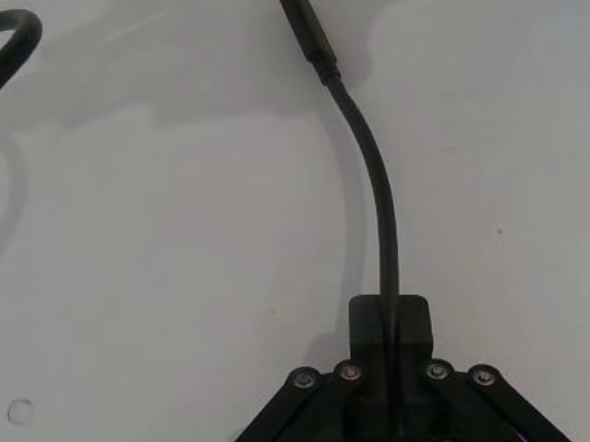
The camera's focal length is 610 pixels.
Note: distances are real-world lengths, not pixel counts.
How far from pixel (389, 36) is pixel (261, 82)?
51 mm
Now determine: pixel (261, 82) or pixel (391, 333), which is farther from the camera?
Pixel (261, 82)
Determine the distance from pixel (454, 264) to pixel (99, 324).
123 mm
